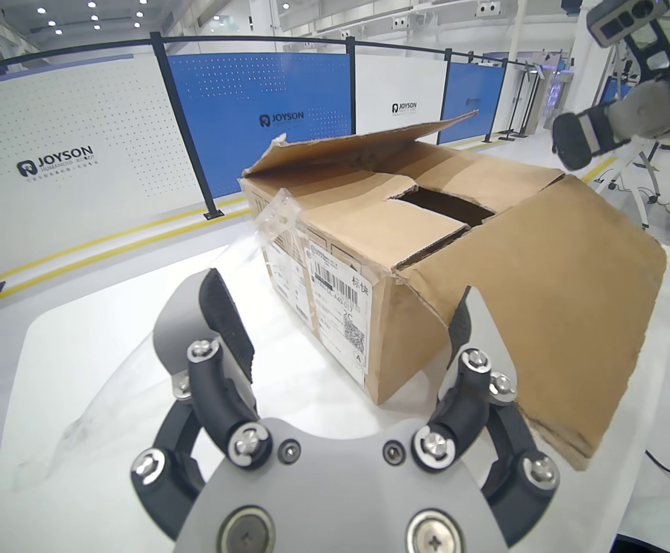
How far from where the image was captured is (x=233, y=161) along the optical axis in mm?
1922

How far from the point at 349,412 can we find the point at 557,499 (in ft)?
0.589

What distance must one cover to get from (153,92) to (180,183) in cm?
56.6

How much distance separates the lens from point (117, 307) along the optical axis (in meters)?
0.357

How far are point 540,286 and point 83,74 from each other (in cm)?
216.7

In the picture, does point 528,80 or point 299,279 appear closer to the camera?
point 299,279

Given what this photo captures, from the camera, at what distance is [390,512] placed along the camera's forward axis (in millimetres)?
50

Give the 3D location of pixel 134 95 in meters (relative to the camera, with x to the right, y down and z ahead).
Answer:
(-1.238, -1.085, 1.390)

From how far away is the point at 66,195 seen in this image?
142.6 centimetres

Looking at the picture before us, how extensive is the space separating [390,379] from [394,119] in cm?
304.3

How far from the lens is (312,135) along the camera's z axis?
2211 millimetres

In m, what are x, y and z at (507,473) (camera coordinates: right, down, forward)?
(0.048, 0.056, 0.067)

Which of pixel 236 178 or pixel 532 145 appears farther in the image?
pixel 532 145

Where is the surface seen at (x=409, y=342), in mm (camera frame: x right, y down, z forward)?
(56, 54, 204)

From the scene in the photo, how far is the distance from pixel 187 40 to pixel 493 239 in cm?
216.3

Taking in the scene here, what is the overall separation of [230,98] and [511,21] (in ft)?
17.786

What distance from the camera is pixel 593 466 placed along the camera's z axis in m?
0.187

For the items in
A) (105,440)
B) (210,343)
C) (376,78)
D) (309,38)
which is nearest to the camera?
(210,343)

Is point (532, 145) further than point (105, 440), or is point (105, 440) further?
point (532, 145)

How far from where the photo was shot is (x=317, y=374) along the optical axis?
0.269 m

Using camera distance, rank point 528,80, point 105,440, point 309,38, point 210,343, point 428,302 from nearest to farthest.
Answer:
point 210,343, point 428,302, point 105,440, point 309,38, point 528,80

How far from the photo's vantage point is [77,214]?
1516 millimetres

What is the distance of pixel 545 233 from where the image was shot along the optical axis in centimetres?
17.7
